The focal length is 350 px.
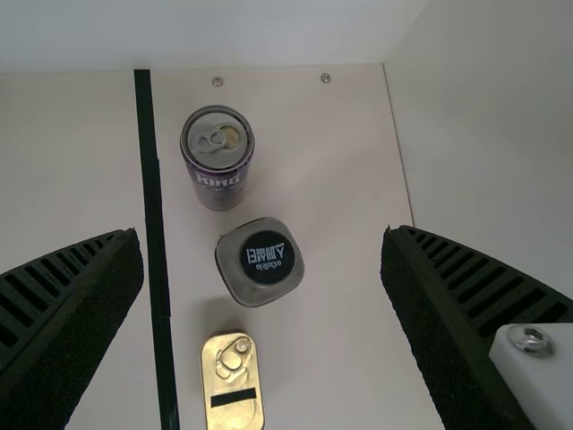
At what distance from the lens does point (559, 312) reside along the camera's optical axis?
72mm

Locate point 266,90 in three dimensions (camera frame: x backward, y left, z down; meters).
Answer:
(-0.446, 0.026, -0.158)

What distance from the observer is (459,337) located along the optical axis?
6.8 centimetres

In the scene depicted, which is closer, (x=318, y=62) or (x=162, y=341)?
(x=162, y=341)

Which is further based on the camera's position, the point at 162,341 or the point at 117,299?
the point at 162,341

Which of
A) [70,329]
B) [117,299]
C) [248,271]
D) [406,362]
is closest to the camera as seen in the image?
[70,329]

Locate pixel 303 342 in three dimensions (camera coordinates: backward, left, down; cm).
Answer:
(-39.7, -1.8, 14.5)

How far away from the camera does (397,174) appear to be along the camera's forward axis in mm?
456

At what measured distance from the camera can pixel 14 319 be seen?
7.2cm

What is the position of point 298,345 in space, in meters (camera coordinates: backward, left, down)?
(-0.396, -0.013, 0.147)

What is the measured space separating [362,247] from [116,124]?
12.78 inches

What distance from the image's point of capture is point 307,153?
44.0 centimetres

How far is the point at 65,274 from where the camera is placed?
8.6 centimetres

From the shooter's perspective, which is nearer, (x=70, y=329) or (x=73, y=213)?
(x=70, y=329)

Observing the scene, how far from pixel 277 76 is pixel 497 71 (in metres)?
0.25

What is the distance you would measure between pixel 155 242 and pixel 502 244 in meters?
0.35

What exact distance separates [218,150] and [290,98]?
0.710 feet

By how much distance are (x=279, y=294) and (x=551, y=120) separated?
9.63 inches

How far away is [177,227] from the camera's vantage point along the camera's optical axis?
0.40m

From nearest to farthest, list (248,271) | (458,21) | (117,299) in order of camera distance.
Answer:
(117,299)
(248,271)
(458,21)

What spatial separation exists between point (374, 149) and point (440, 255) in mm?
383

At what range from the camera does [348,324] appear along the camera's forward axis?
410 millimetres

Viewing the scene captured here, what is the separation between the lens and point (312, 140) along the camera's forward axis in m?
0.44
